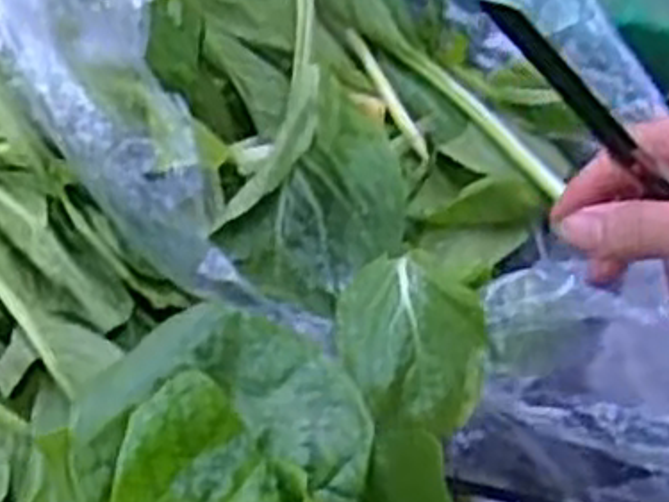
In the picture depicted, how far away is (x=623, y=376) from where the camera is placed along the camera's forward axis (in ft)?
2.013

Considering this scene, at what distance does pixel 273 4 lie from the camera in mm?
652

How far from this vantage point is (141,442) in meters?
0.459

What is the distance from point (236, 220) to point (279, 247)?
0.154ft

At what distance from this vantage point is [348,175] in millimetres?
612

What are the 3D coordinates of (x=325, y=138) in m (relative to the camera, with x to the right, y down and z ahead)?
(-0.004, -0.055, 0.629)

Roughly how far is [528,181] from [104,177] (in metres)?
0.214

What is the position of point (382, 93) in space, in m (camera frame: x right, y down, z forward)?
(0.025, -0.081, 0.656)

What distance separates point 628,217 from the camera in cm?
49.9

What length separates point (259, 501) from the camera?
0.464 metres

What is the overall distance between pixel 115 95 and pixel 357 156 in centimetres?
12.0

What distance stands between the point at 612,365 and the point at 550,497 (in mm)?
69

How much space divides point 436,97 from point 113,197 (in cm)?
18.5

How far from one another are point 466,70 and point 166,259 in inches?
8.17

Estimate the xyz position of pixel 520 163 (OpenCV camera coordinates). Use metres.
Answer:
(0.093, -0.044, 0.646)

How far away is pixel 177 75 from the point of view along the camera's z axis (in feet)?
1.991

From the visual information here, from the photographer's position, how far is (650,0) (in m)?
0.696

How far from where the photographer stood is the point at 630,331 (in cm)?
60.9
